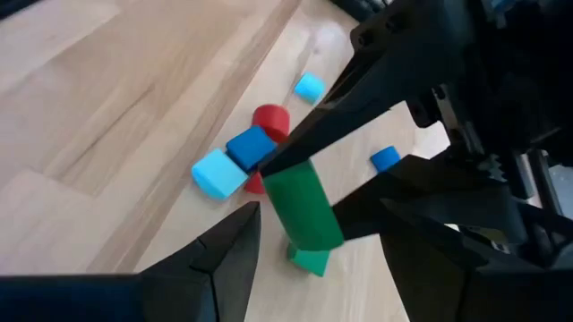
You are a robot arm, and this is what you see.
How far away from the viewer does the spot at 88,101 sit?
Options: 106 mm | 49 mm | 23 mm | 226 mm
226 mm
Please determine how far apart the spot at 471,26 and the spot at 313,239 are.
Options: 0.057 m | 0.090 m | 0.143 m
0.090 m
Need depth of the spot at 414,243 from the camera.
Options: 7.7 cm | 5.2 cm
7.7 cm
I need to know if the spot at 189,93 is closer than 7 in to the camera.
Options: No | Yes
No
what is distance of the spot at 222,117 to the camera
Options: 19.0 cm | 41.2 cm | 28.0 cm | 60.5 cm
28.0 cm
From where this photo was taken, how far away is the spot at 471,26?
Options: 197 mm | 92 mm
92 mm
